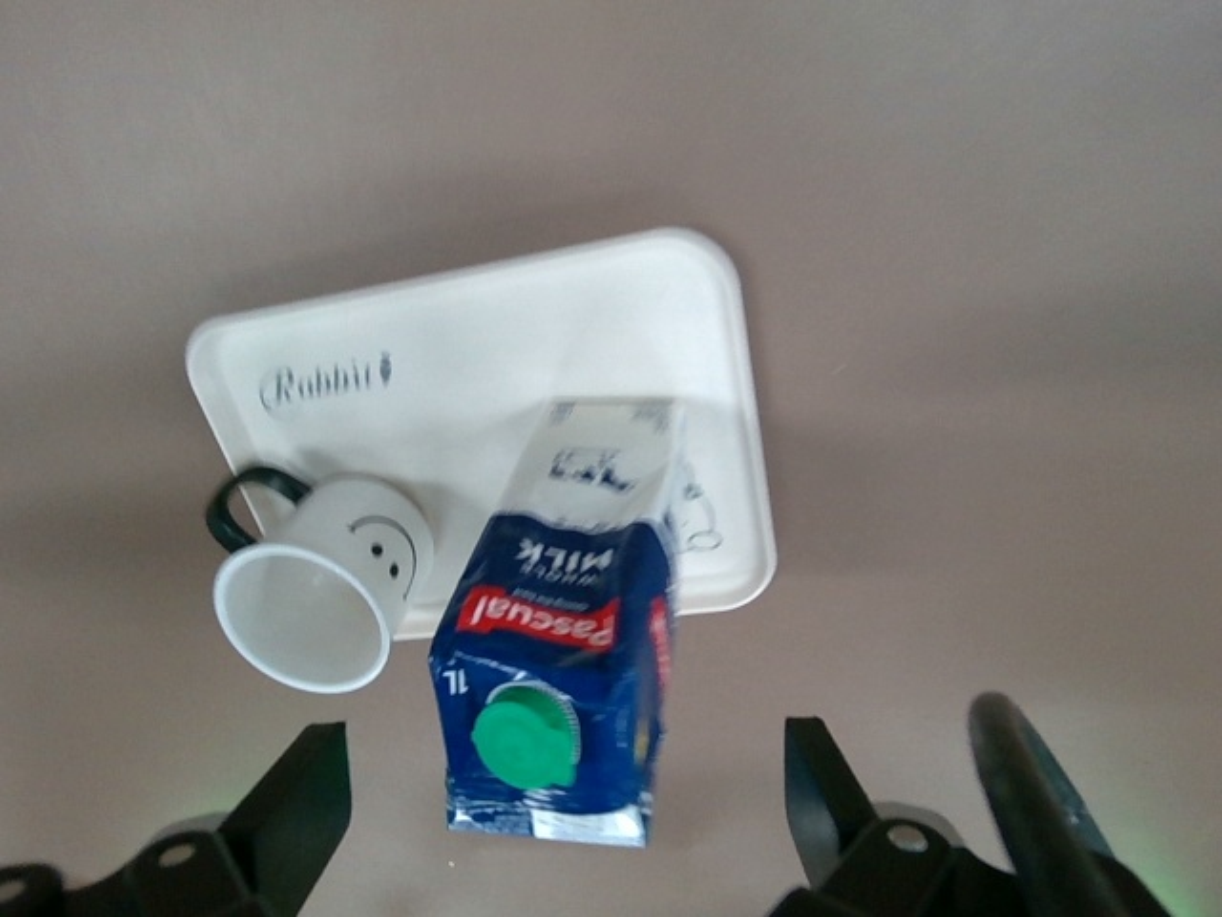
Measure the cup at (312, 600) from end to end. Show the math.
Real span ≈ 11.6 cm
Edges: (304, 689), (325, 480)
Span in the image = √((325 - 304)² + (689 - 480)²) = 210 px
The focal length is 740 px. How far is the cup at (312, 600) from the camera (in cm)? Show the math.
Distance = focal length · real span / span in the image = 740 · 11.6 / 210 = 40.9 cm
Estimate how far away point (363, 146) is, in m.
0.360
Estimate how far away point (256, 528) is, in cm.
45.9
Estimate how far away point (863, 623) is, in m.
0.446
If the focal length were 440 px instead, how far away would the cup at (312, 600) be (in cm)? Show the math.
Distance = focal length · real span / span in the image = 440 · 11.6 / 210 = 24.3 cm
